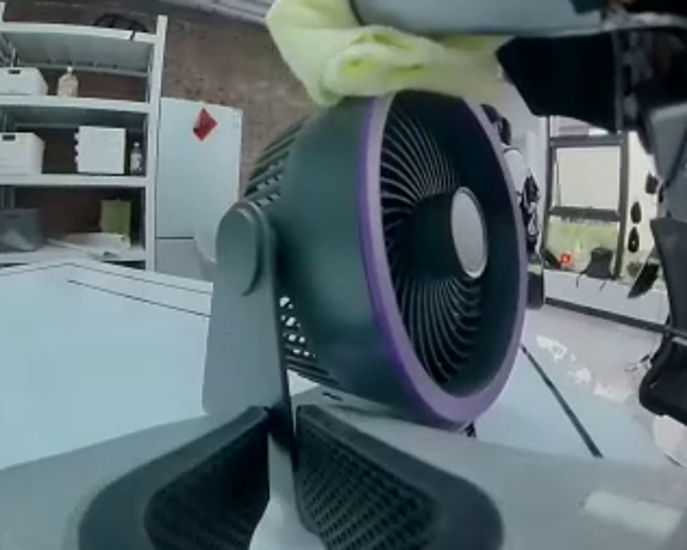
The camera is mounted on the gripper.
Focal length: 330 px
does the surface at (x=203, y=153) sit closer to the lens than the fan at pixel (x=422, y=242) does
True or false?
false

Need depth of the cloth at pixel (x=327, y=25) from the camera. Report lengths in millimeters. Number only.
105

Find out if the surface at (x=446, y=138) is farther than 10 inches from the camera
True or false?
false

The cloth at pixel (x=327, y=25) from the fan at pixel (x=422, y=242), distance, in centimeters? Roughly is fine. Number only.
10

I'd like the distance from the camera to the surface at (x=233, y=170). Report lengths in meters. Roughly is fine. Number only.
1.93

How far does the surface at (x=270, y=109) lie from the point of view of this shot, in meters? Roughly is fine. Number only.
2.61

